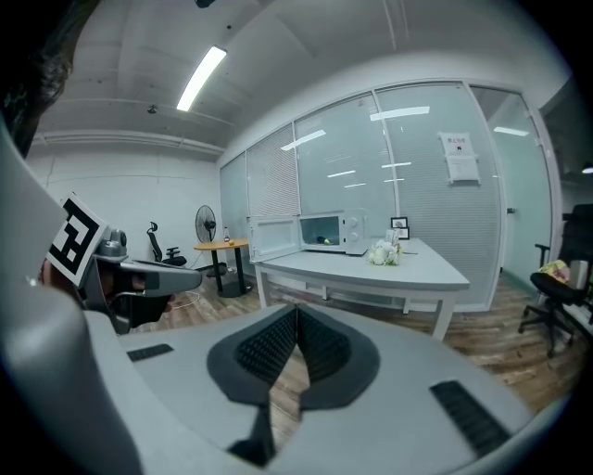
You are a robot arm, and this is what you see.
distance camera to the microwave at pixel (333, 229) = 100 centimeters
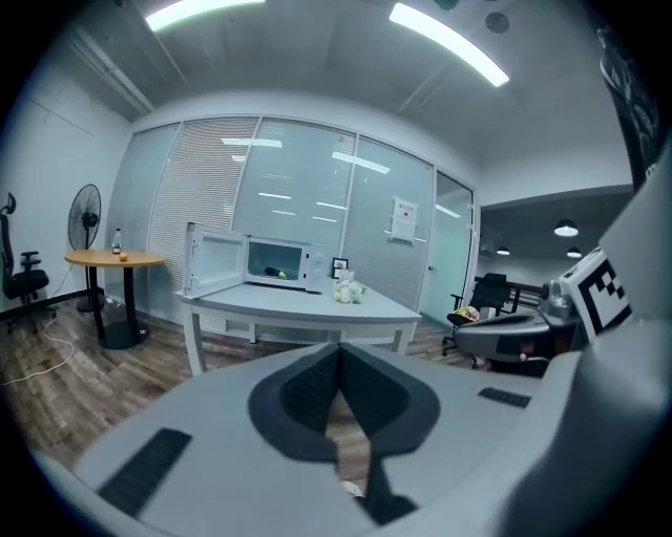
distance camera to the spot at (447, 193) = 192 centimeters
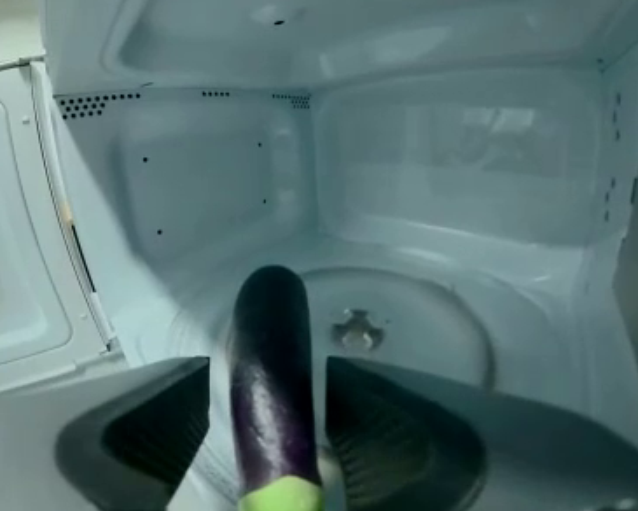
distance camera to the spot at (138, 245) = 18 centimeters
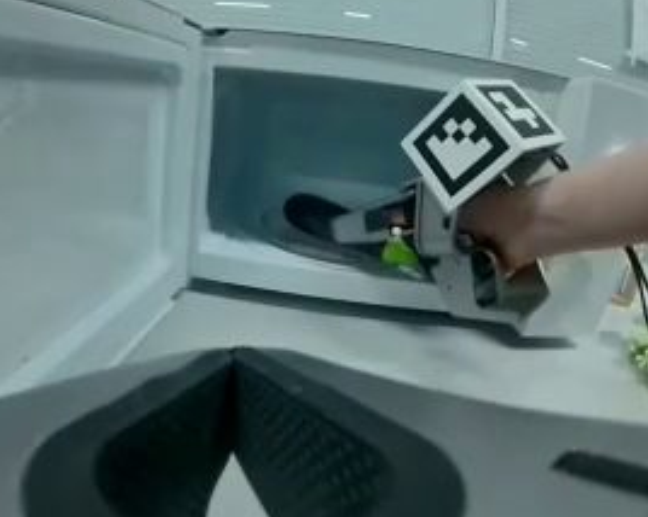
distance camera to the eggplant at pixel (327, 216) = 39 centimeters
